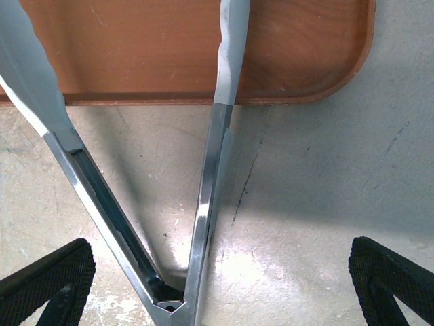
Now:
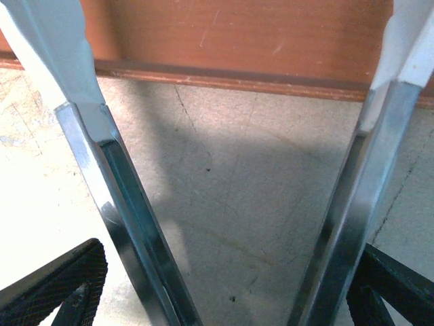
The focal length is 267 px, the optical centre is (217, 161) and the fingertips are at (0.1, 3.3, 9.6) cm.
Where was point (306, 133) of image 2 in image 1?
[197, 126]
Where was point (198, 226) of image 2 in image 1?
[139, 191]
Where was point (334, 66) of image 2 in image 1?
[206, 82]
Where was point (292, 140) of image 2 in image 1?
[189, 131]
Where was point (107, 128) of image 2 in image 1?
[76, 142]
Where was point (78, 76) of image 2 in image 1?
[54, 113]
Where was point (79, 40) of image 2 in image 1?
[54, 91]
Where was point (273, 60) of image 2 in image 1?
[170, 83]
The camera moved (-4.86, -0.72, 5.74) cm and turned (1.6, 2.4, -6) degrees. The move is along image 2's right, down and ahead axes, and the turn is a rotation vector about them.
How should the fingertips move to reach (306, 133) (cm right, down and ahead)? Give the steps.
Match in image 1: (197, 126)
Lens distortion: small
Without the rotation = (197, 126) rotated by (-1.6, -2.4, 6) degrees = (189, 131)
Disparity in x = 189 - 306 = -117 px
Pixels from centre = 189 - 217 = -28 px
Depth = (focal length * move right - pixels from centre * move ahead) / disparity = (267 * (-4.86) - (-28) * 5.74) / (-117) = (-1297.62 - (-160.72)) / (-117) = -1136.9 / (-117) = 9.7 cm
Right of the camera = (x - centre x) * depth / focal length = (306 - 217) * 9.7 / 267 = 3.2 cm
Down from the camera = (y - centre y) * depth / focal length = (133 - 161) * 9.7 / 267 = -1.0 cm
From the fingertips = (right, down, depth) - fingertips = (3.2, -1.0, 9.7) - (0.1, 3.3, 9.6) = (3.1, -4.3, 0.1) cm
If I closed now, would that point be between the fingertips? no
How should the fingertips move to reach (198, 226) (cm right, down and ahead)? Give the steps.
Match in image 1: (139, 191)
Lens distortion: small
Without the rotation = (139, 191) rotated by (-1.6, -2.4, 6) degrees = (123, 190)
Disparity in x = 123 - 198 = -75 px
Pixels from centre = 123 - 217 = -94 px
Depth = (focal length * move right - pixels from centre * move ahead) / disparity = (267 * (-4.86) - (-94) * 5.74) / (-75) = (-1297.62 - (-539.56)) / (-75) = -758.06 / (-75) = 10.1 cm
Right of the camera = (x - centre x) * depth / focal length = (198 - 217) * 10.1 / 267 = -0.7 cm
Down from the camera = (y - centre y) * depth / focal length = (226 - 161) * 10.1 / 267 = 2.5 cm
From the fingertips = (right, down, depth) - fingertips = (-0.7, 2.5, 10.1) - (0.1, 3.3, 9.6) = (-0.8, -0.8, 0.5) cm
If I closed now, would that point be between the fingertips? maybe
